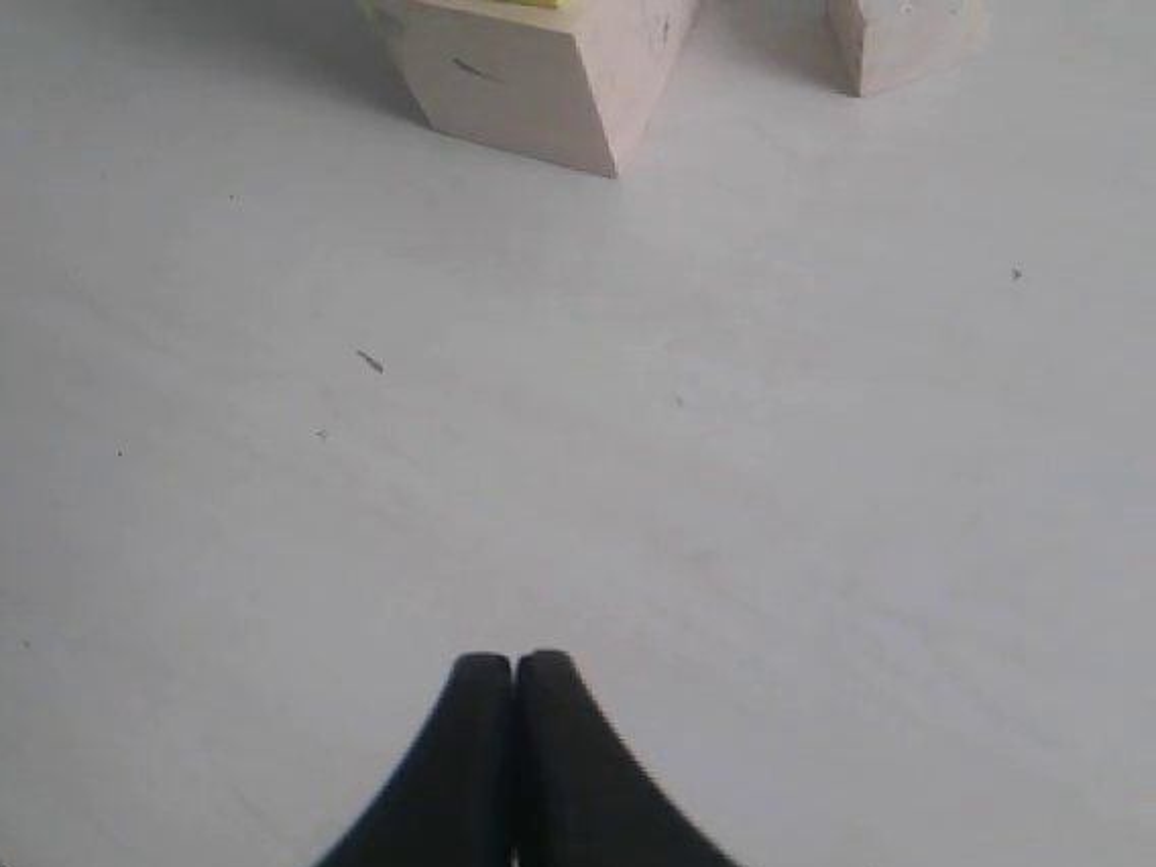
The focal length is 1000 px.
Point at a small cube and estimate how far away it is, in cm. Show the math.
Pixel: (896, 41)
Edge pixels: (843, 47), (979, 47)
Size in the image = 979 - 843 = 136 px
Actual size ~ 4.4 cm
Depth = focal length * actual size / size in the image = 1000 * 4.4 / 136 = 32.4 cm
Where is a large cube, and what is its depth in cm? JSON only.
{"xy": [560, 86], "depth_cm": 32.3}
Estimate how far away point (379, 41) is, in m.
0.417
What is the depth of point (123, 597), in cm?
37.5
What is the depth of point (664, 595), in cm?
31.7
